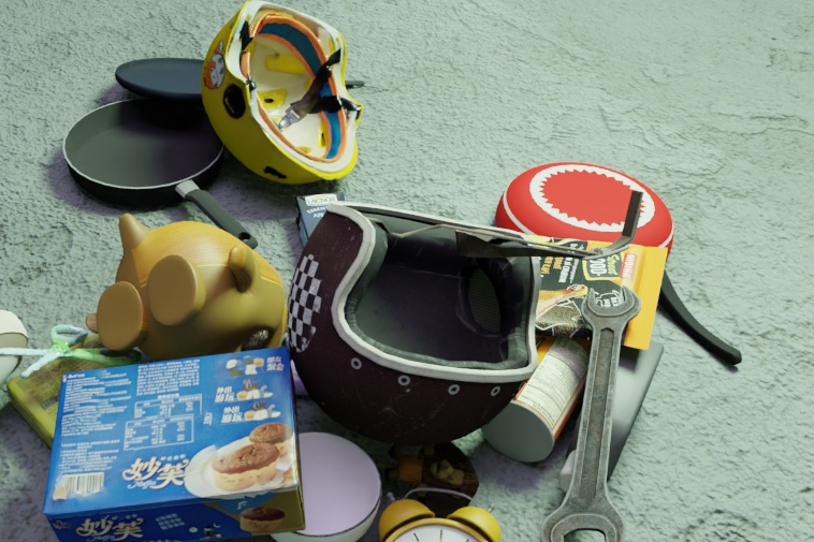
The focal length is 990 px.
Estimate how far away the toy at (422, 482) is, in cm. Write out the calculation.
Edges: (382, 481), (479, 481)
Physical span ≈ 8.9 cm
Apparent span = 479 − 382 = 97 px
Distance from the camera = focal length × physical span ÷ apparent span = 990 × 8.9 ÷ 97 = 90.8 cm
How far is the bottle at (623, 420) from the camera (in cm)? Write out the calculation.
Edges: (637, 349), (565, 492)
Physical span ≈ 15.2 cm
Apparent span = √((637 − 565)² + (492 − 349)²) = 160 px
Distance from the camera = focal length × physical span ÷ apparent span = 990 × 15.2 ÷ 160 = 94.0 cm
